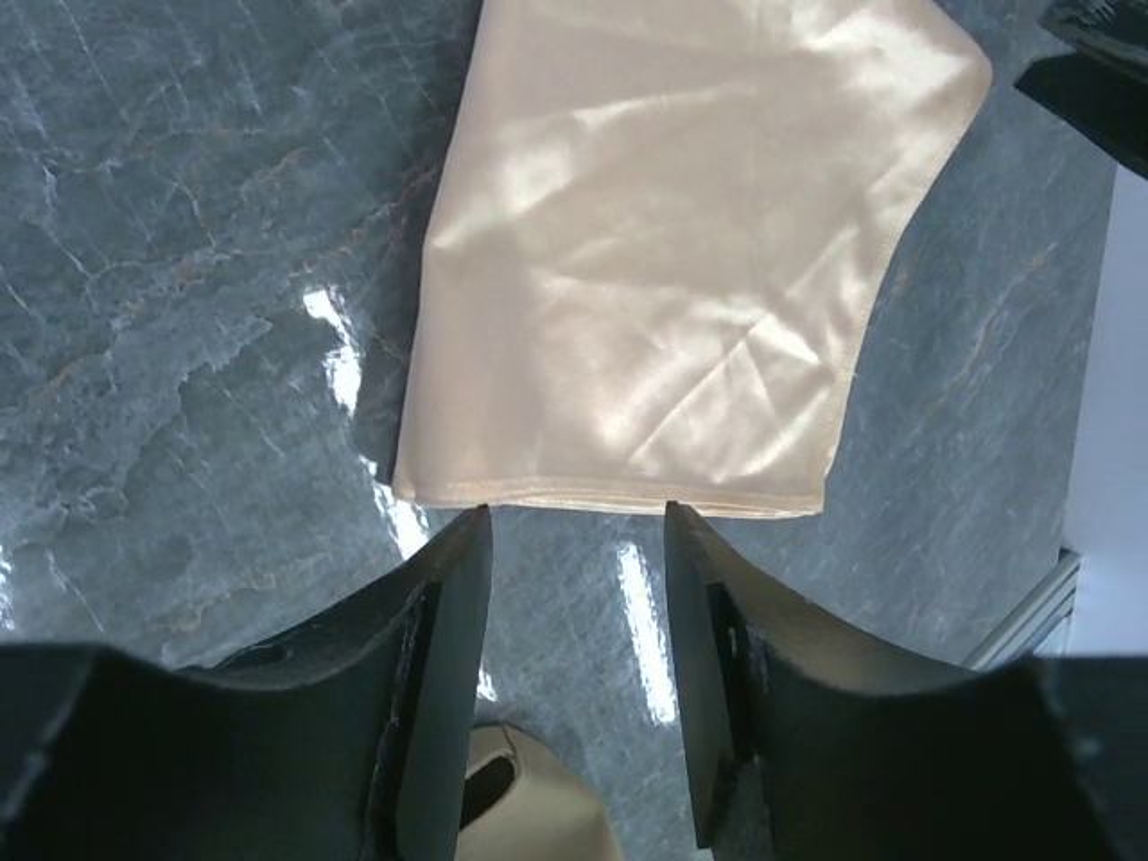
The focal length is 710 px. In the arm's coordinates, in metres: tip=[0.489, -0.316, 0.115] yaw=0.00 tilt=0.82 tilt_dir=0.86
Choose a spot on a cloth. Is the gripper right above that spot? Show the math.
Cloth: at (684, 189)
Where the gripper would land: (411, 425)
Gap right in the picture ~ 0.119 m
Gap up in the picture ~ 0.073 m
Picture right, in the arm's axes = (cos(yaw), sin(yaw)) = (cos(0.00), sin(0.00)) = (1.000, 0.000)
Picture up, in the arm's axes = (-sin(yaw), cos(yaw)) = (0.000, 1.000)
Move = gap right * picture right + gap up * picture up = 0.119 * (1.000, 0.000) + 0.073 * (0.000, 1.000) = (0.119, 0.073) m
Goal = tip + move = (0.489, -0.316) + (0.119, 0.073) = (0.608, -0.243) m
Distance to move = sqrt(0.119**2 + 0.073**2) = 0.140 m
Lined up (within 0.02 m)? 0.140 >= 0.02, so no
